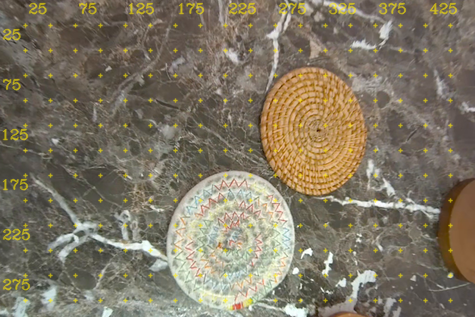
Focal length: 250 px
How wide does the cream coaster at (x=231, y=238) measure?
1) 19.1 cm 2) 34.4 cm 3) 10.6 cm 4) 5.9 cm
3
